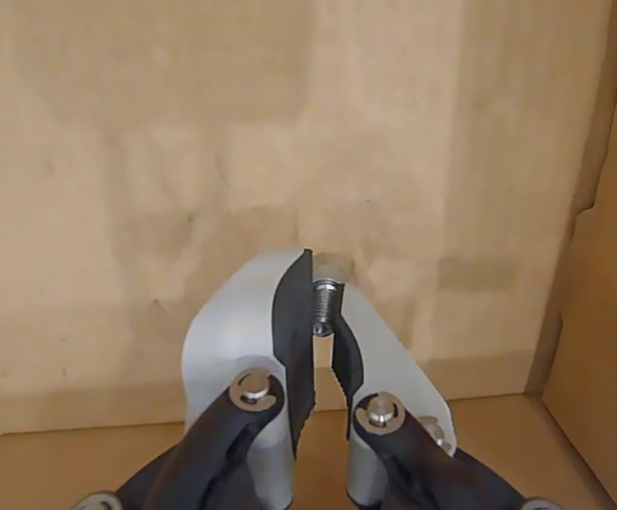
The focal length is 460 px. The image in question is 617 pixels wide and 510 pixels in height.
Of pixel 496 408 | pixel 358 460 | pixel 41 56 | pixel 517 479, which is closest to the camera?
pixel 358 460

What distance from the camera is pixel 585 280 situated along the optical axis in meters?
0.135

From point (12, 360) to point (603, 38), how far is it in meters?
0.199

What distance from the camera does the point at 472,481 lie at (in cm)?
7.4

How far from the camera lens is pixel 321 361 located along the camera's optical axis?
15.4 centimetres

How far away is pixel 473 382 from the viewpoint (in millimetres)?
162

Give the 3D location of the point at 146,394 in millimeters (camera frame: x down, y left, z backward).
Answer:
(49, 57, -157)

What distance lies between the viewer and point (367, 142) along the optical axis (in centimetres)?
12.7

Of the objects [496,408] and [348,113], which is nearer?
[348,113]

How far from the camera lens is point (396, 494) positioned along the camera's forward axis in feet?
0.264

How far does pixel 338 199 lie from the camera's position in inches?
5.23

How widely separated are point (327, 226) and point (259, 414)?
65mm

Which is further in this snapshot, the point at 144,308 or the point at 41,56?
the point at 144,308

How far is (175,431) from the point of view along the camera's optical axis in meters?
0.159

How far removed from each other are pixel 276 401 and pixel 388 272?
66mm

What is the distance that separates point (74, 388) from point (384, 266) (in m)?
0.113

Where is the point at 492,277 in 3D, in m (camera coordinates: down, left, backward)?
(0.007, -0.060, -0.145)

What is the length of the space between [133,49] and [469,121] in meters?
0.089

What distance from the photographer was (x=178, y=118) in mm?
122

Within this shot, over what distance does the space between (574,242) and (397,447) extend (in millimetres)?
97

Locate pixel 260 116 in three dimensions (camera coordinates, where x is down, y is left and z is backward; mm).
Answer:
(-36, 13, -123)

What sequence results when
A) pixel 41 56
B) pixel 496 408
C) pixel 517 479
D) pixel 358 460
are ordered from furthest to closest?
pixel 496 408 > pixel 517 479 > pixel 41 56 > pixel 358 460

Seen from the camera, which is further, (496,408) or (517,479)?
(496,408)
